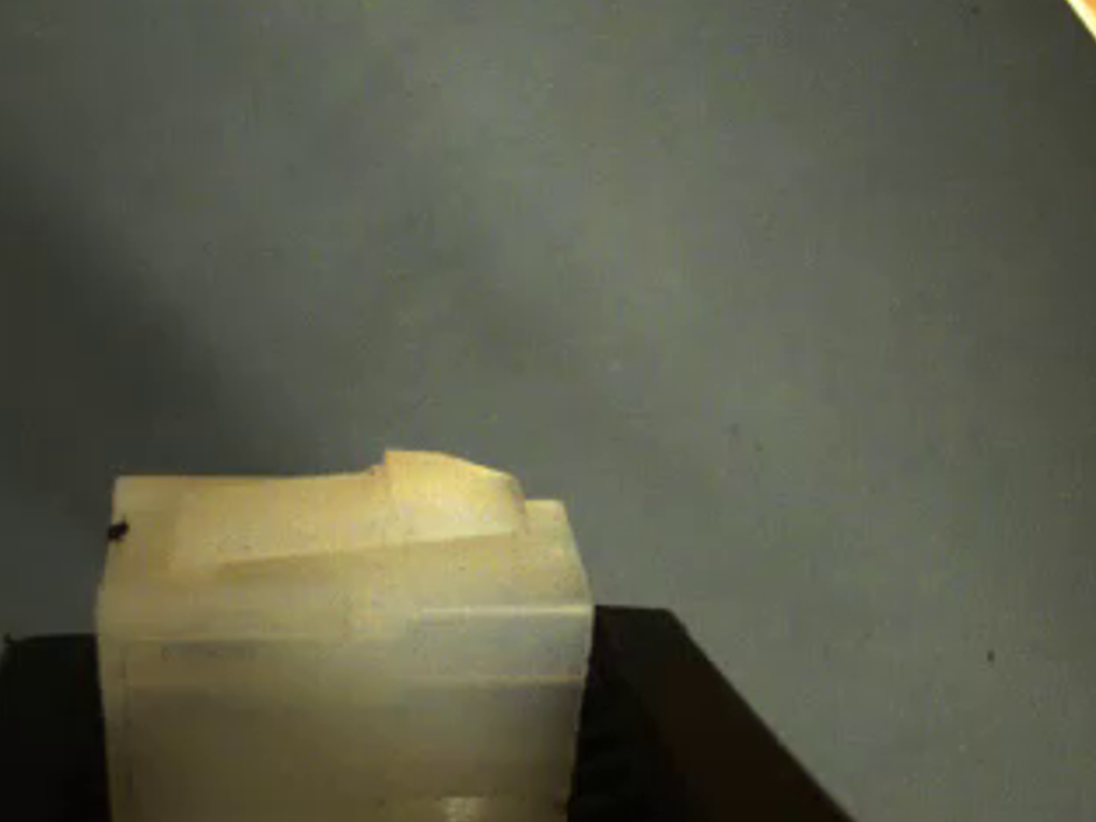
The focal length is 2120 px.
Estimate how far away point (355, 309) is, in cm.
25.3
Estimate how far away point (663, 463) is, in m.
0.267
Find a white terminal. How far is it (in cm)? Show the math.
Location: (337, 736)
Endpoints: (108, 717), (583, 691)
Apparent size = √((583 − 108)² + (717 − 691)²) = 476 px
True size ≈ 2.7 cm
Distance from the camera = focal length × true size / apparent size = 2120 × 2.7 / 476 = 12.0 cm
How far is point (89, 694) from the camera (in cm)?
11.7
